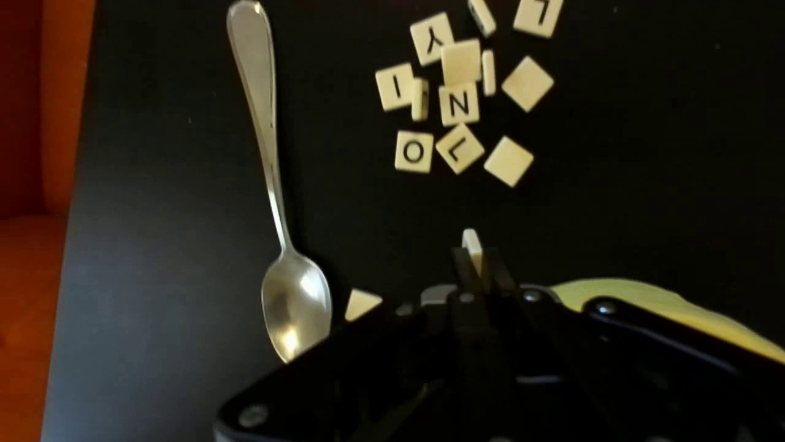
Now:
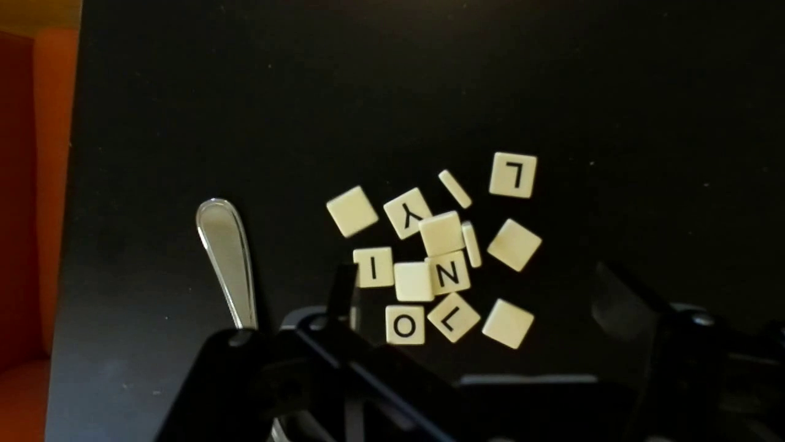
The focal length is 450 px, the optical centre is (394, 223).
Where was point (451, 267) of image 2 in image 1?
[463, 98]
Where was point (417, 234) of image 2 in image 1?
[437, 61]
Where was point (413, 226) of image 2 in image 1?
[435, 51]
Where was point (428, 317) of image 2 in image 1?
[436, 145]
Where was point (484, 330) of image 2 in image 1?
[486, 165]
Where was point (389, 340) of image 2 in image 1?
[397, 165]
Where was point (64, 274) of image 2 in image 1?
[91, 65]
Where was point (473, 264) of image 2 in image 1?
[487, 91]
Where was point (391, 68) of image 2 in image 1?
out of view
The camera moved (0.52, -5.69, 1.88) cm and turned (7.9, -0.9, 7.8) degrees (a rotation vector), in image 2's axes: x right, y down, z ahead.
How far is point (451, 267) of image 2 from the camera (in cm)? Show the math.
Match in image 1: (463, 98)
Lens distortion: small
Corrected for the turn = (463, 98) rotated by (-7.9, 0.9, -7.8) degrees = (455, 154)
Parallax in y = 154 - 267 = -113 px
Pixels from centre = 154 - 223 = -69 px
Depth = (focal length * move down - pixels from centre * move ahead) / parallax = (450 * (-5.69) - (-69) * 1.88) / (-113) = (-2560.5 - (-129.72)) / (-113) = -2430.78 / (-113) = 21.5 cm
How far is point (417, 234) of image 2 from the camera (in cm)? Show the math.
Match in image 1: (437, 61)
Lens distortion: small
Corrected for the turn = (437, 61) rotated by (-7.9, 0.9, -7.8) degrees = (425, 123)
Parallax in y = 123 - 234 = -111 px
Pixels from centre = 123 - 223 = -100 px
Depth = (focal length * move down - pixels from centre * move ahead) / parallax = (450 * (-5.69) - (-100) * 1.88) / (-111) = (-2560.5 - (-188)) / (-111) = -2372.5 / (-111) = 21.4 cm
